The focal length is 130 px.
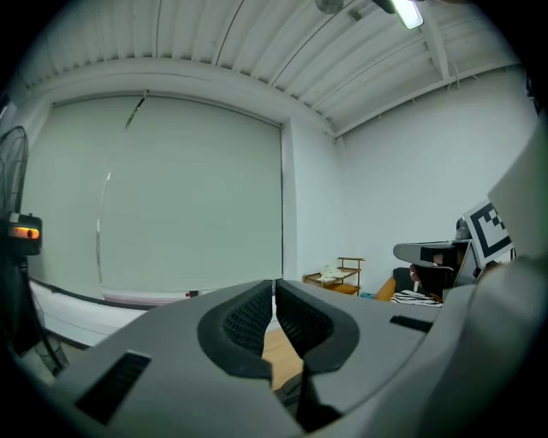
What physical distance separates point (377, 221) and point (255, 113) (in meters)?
2.426

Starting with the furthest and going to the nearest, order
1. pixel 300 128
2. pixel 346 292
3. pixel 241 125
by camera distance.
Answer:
pixel 300 128 → pixel 241 125 → pixel 346 292

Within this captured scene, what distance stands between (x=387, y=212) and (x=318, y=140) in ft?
5.117

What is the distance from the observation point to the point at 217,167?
125.6 centimetres

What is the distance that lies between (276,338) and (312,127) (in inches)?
106.57

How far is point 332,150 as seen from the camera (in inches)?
82.79

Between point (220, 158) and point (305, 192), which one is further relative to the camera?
point (305, 192)

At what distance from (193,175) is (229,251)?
2.758 ft

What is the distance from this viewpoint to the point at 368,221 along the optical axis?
5.878ft

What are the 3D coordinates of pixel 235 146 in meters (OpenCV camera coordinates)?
(-0.467, -0.848, 1.391)

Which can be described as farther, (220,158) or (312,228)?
(312,228)

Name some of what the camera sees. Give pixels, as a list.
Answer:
- dark strap (292, 393)

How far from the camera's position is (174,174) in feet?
3.381

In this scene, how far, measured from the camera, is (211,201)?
3.917 feet

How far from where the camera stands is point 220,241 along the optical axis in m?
1.203

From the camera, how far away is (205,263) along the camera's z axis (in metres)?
1.103

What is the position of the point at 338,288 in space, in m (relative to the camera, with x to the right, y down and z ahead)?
(0.739, 0.829, 1.314)

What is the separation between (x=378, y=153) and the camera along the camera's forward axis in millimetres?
1639
